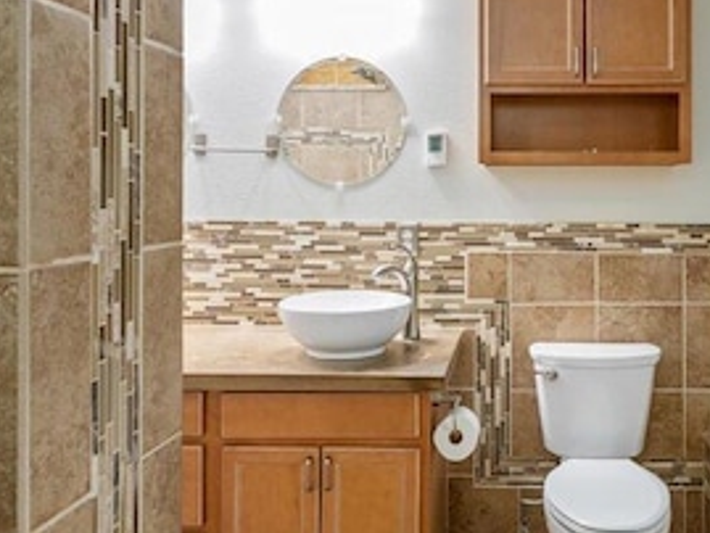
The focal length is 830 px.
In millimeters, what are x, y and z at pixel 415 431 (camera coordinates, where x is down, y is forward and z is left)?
(477, 2446, -188)

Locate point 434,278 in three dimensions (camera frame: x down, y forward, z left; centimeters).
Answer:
(4, 298, -30)

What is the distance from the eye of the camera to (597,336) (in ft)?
9.28

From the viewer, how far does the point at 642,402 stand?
2.66 meters

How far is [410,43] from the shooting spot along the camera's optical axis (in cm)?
297

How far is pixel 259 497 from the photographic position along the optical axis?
2545 millimetres

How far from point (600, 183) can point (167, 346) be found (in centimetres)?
195

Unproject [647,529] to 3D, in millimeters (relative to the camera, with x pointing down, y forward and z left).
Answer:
(686, 2096, -766)

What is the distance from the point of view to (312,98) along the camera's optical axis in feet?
10.1

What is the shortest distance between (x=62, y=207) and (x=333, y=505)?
67.0 inches

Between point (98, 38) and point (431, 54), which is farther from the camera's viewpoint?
point (431, 54)

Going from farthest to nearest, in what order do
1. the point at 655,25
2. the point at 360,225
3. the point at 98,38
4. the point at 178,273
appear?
the point at 360,225 → the point at 655,25 → the point at 178,273 → the point at 98,38

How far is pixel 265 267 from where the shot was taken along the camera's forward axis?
313 centimetres

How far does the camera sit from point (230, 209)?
316cm

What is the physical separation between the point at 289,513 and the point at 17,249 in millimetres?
1763

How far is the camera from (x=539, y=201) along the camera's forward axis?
2.88 meters

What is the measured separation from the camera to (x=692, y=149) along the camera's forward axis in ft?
8.90

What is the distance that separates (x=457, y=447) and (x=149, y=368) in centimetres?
151

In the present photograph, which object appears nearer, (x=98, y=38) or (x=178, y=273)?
(x=98, y=38)

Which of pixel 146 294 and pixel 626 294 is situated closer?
pixel 146 294

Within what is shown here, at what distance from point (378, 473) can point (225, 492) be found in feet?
1.47

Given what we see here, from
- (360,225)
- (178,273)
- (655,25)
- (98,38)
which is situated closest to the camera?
(98,38)

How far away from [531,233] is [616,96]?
576mm
